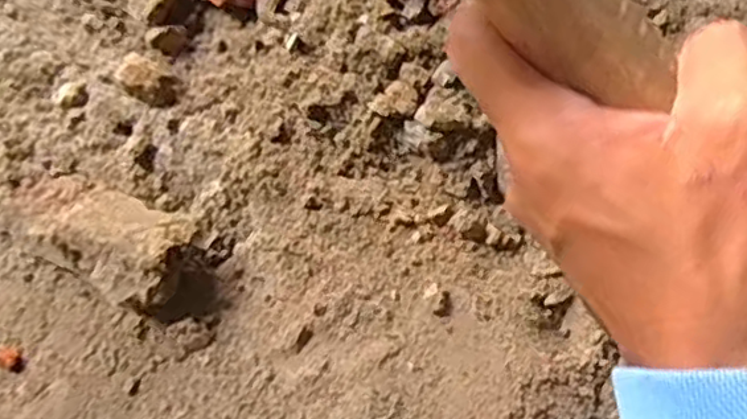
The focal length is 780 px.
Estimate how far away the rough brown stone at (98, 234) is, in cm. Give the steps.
Endpoints: (2, 204), (180, 272)
Actual size ≈ 11.1 cm
Size in pixels = √((180 − 2)² + (272 − 204)²) = 191 px
Depth = focal length × actual size / size in pixels = 780 × 11.1 / 191 = 45.3 cm
